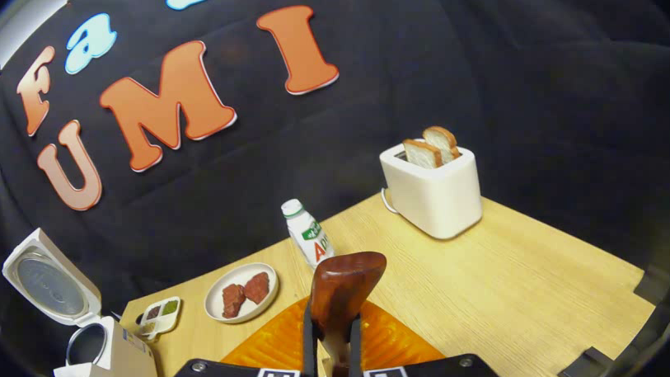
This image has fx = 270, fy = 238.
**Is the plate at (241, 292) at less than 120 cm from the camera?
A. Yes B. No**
A.

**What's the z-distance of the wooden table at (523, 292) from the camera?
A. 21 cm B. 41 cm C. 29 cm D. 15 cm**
C.

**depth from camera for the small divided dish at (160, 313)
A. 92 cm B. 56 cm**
B.

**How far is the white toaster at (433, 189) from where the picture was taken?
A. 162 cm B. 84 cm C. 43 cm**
C.

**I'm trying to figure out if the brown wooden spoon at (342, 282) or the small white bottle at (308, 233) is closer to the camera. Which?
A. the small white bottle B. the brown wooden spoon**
B.

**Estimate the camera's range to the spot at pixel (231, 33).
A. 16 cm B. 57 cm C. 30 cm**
B.

